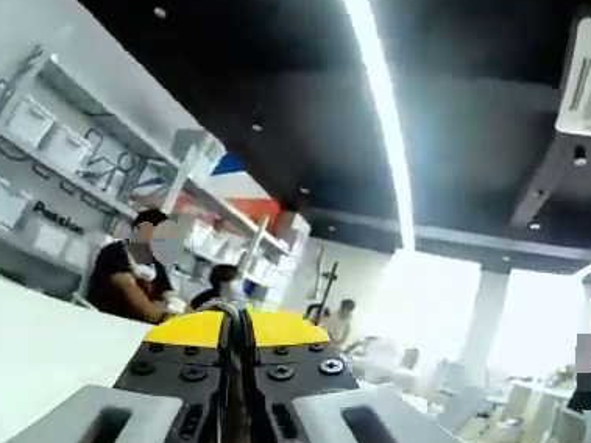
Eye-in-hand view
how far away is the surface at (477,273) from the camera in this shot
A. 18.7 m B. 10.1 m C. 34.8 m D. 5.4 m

D. 5.4 m

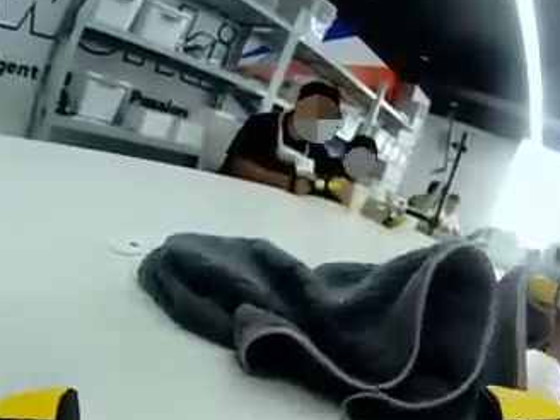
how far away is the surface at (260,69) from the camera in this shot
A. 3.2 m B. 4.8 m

A. 3.2 m

